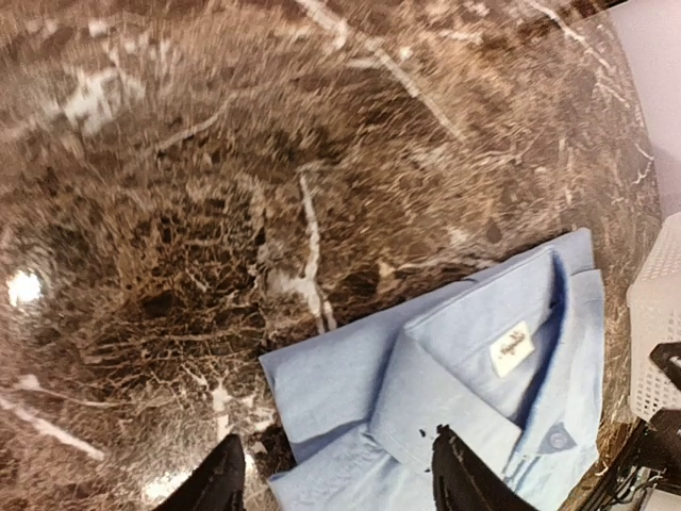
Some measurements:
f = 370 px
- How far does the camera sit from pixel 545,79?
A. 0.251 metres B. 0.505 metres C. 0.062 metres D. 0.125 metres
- A
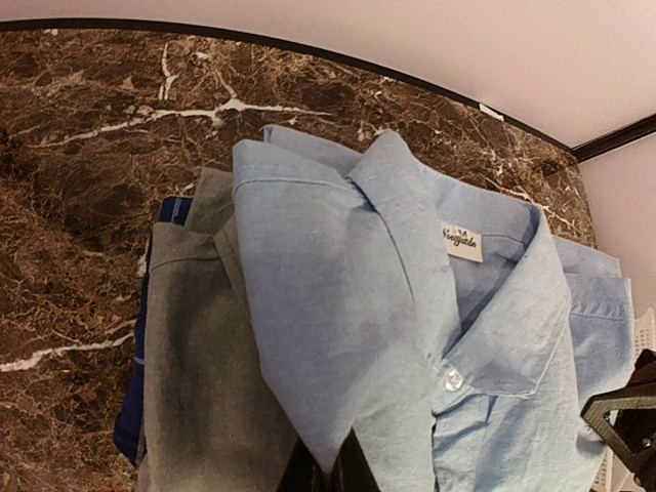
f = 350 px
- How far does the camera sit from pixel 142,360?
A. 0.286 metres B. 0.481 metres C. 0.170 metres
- C
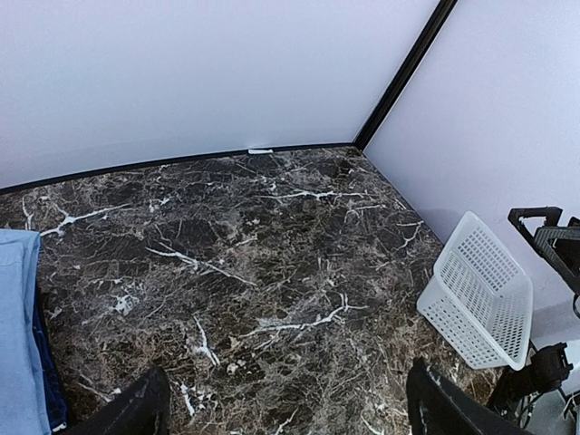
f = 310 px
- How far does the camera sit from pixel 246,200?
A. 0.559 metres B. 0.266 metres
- A
